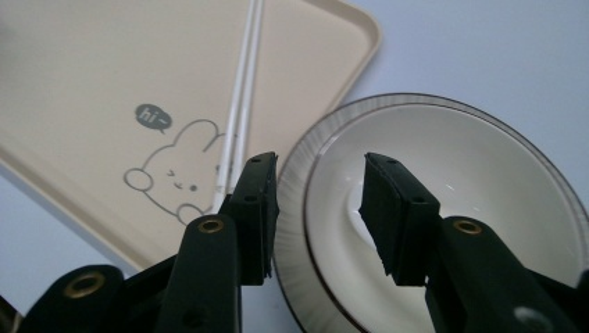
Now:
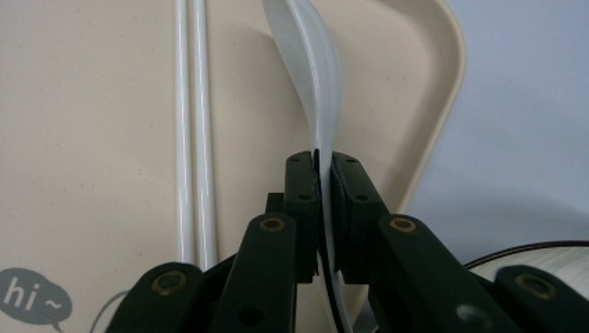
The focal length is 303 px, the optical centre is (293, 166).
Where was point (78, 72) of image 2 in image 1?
[197, 32]
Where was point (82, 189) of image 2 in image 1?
[188, 76]
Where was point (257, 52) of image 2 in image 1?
[283, 32]
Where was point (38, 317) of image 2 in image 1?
[154, 125]
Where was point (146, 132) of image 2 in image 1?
[224, 57]
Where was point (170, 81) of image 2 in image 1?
[240, 39]
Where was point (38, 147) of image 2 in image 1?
[172, 58]
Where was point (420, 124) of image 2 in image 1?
[360, 66]
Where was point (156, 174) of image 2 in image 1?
[226, 73]
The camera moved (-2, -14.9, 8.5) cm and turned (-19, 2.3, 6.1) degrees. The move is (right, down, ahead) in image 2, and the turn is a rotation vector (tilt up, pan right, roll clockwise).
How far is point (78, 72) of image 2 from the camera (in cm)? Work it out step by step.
Same point in image 1: (197, 32)
Lens distortion: small
Without the rotation = (197, 32) rotated by (19, -2.3, -6.1) degrees = (135, -103)
Parallax in y = -103 - 72 = -175 px
Pixels from centre = -103 - 166 = -269 px
Depth = (focal length · move down - pixels from centre · move ahead) / parallax = (303 · (-14.9) - (-269) · 8.5) / (-175) = (-4514.7 - (-2286.5)) / (-175) = -2228.2 / (-175) = 12.7 cm
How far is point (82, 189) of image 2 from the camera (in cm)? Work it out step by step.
Same point in image 1: (188, 76)
Lens distortion: small
Without the rotation = (188, 76) rotated by (19, -2.3, -6.1) degrees = (138, -37)
Parallax in y = -37 - 189 = -226 px
Pixels from centre = -37 - 166 = -203 px
Depth = (focal length · move down - pixels from centre · move ahead) / parallax = (303 · (-14.9) - (-203) · 8.5) / (-226) = (-4514.7 - (-1725.5)) / (-226) = -2789.2 / (-226) = 12.3 cm
